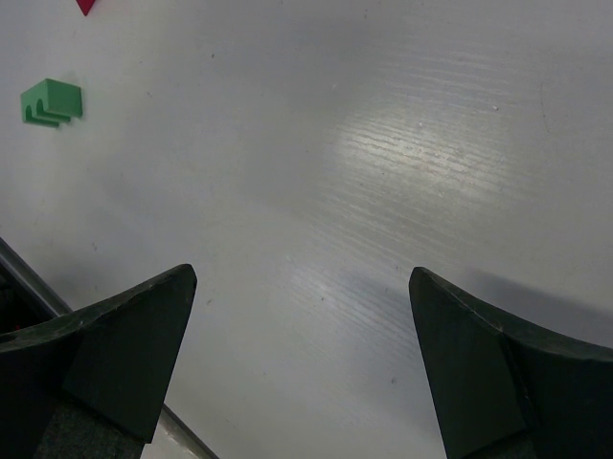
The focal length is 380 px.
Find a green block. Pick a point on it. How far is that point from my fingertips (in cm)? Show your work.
Where the fingertips would meet: at (300, 275), depth ≈ 14.9 cm
Green block: at (52, 102), depth ≈ 34.5 cm
Ahead = object depth − fingertip depth = 34.5 − 14.9 = 19.6 cm
Right of the fingertips ≈ -23.9 cm
Down from the fingertips ≈ -13.4 cm
Total distance = √(ahead² + right² + down²) = √(19.6² + (-23.9)² + (-13.4)²) = 33.7 cm
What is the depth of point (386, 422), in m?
0.206
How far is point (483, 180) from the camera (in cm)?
17.6
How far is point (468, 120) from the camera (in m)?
0.178
